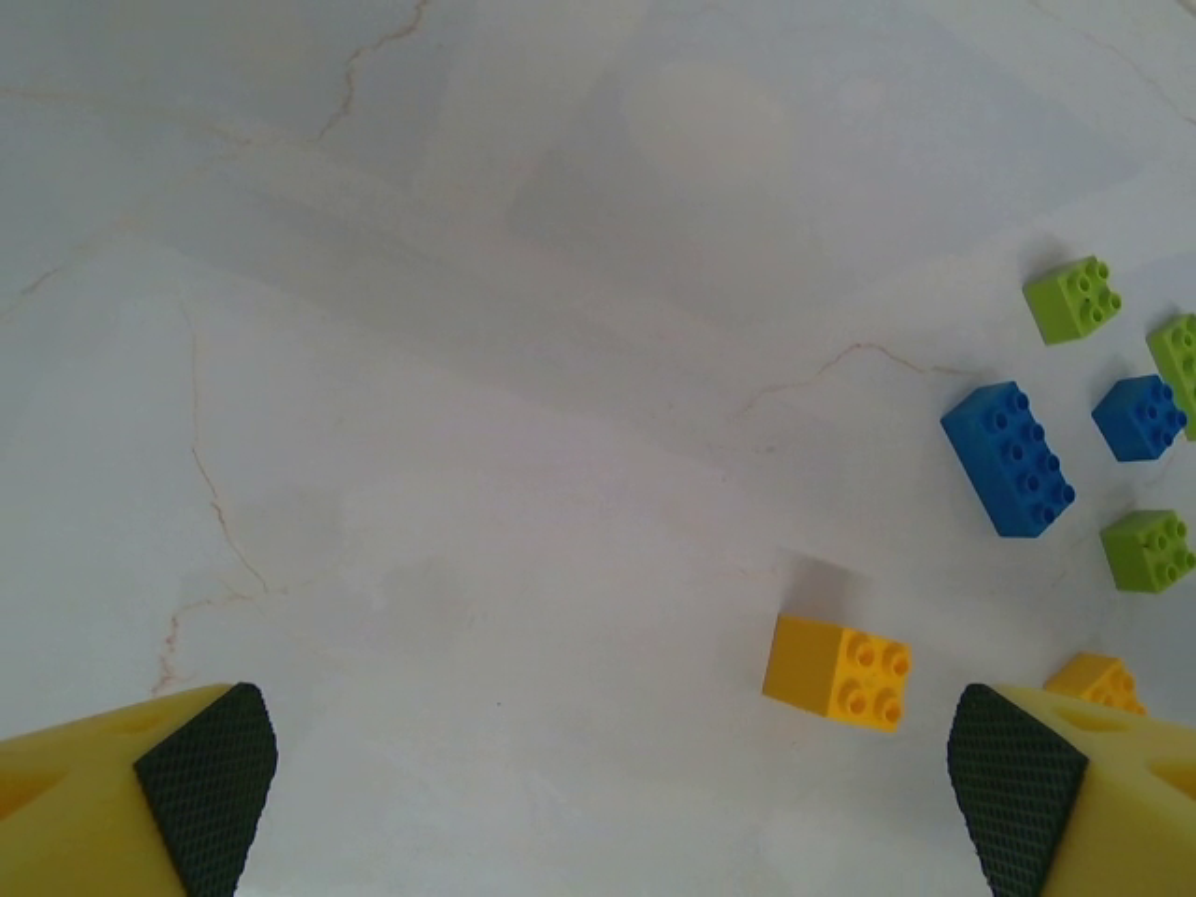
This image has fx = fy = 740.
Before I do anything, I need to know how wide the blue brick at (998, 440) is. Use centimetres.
3.5 centimetres
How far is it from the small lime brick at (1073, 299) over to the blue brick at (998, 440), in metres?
0.087 metres
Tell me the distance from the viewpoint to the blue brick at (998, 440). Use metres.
0.314 metres
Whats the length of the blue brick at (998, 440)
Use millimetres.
67 millimetres
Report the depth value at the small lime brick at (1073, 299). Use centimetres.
34.1 centimetres
